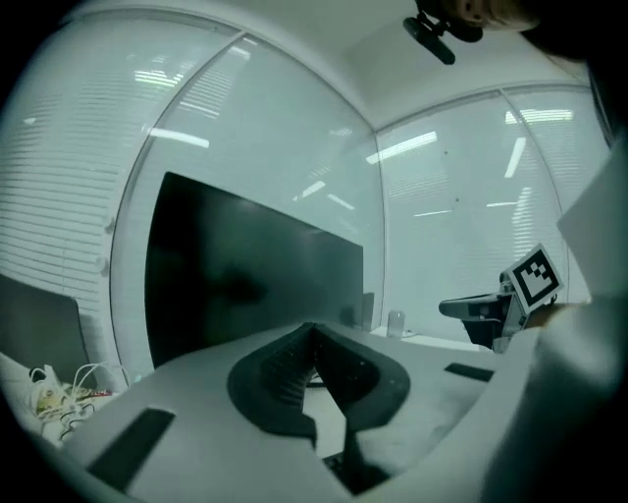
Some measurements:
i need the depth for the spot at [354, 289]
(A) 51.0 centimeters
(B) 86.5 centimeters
(A)

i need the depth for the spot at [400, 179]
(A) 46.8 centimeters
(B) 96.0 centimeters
(B)

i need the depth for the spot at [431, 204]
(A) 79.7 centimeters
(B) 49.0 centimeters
(A)

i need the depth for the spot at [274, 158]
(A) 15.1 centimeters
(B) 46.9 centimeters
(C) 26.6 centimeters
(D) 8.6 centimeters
(B)

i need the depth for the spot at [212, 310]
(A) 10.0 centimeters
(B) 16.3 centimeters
(B)

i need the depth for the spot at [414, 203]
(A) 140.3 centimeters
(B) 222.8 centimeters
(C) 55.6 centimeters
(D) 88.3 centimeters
(D)

